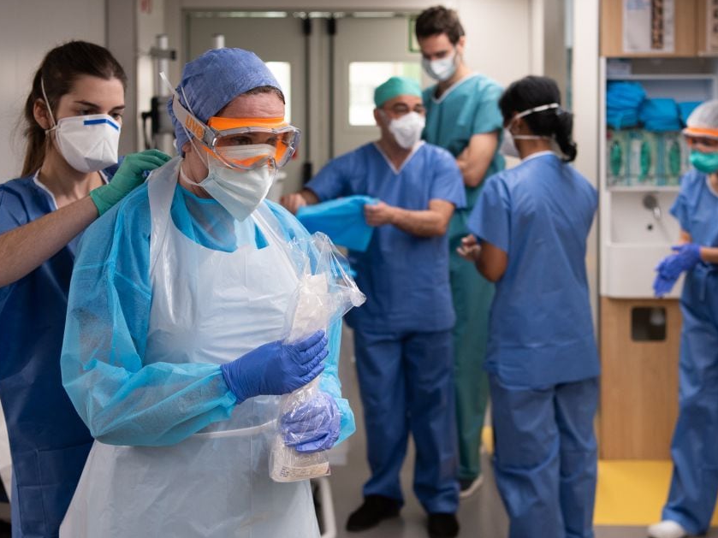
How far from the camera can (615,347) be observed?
13.8 feet

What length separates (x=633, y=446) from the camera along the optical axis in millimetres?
4291

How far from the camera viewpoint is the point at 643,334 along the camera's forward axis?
14.5 ft

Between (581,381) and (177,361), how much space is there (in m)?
1.66

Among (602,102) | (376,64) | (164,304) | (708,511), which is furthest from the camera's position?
(376,64)

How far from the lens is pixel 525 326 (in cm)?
282

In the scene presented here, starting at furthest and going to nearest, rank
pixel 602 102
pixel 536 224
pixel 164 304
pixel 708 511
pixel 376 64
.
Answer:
pixel 376 64
pixel 602 102
pixel 708 511
pixel 536 224
pixel 164 304

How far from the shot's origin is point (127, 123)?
13.1 ft

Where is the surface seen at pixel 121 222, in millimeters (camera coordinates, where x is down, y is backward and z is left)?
(-72, -1526, 369)

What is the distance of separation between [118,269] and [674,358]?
3.25 metres

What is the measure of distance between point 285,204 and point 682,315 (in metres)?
1.61

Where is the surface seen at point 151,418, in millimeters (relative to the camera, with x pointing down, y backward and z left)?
(216, -1423, 299)

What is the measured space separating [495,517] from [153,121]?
78.0 inches

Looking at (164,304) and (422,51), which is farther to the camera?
(422,51)

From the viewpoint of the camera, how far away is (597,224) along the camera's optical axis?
419cm

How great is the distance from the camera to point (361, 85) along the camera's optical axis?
16.0 feet

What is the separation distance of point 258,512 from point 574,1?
3.31 meters

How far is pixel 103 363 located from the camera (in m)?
1.44

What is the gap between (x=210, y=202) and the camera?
1.63 metres

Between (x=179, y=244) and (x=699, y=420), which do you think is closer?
(x=179, y=244)

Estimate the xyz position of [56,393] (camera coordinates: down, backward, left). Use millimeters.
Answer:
(237, -1867, 574)

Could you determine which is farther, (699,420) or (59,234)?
(699,420)

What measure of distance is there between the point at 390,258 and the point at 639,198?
1.54 metres
